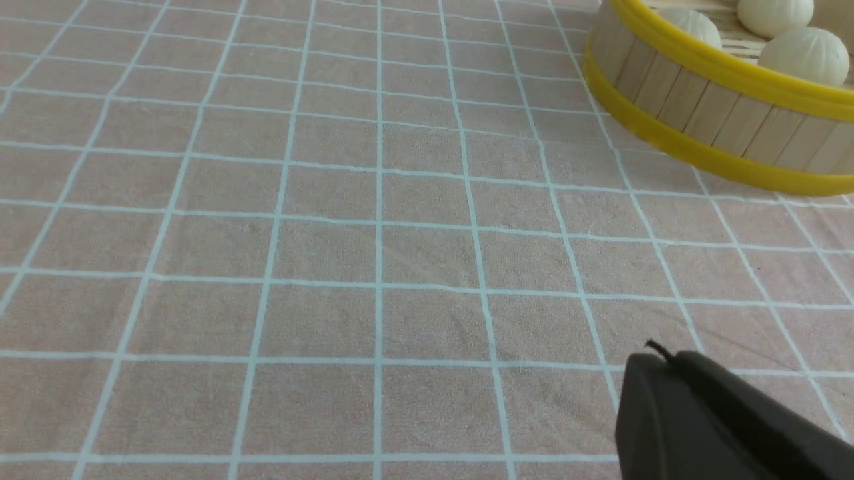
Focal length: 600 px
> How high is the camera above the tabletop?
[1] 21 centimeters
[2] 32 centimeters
[1]
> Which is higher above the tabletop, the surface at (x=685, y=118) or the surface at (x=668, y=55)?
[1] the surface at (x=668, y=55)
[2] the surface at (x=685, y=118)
[1]
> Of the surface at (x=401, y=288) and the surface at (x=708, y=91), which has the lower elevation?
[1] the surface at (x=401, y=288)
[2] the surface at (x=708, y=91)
[1]
